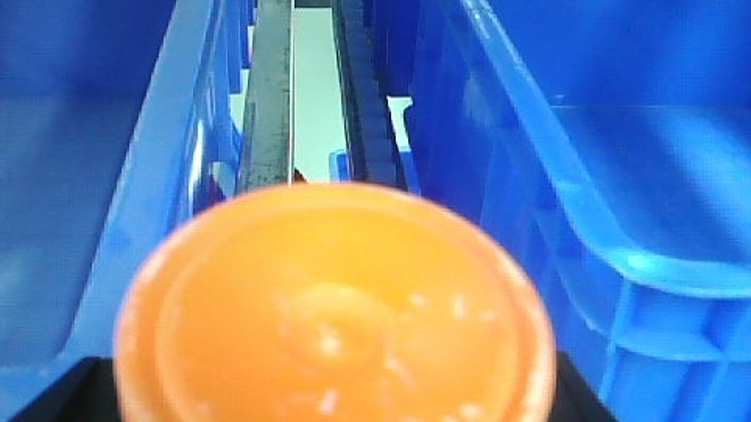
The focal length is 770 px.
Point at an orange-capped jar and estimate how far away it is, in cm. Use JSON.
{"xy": [337, 344], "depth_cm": 8.2}
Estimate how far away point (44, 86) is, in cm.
58.8
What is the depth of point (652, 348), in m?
0.22
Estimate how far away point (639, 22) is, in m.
0.58
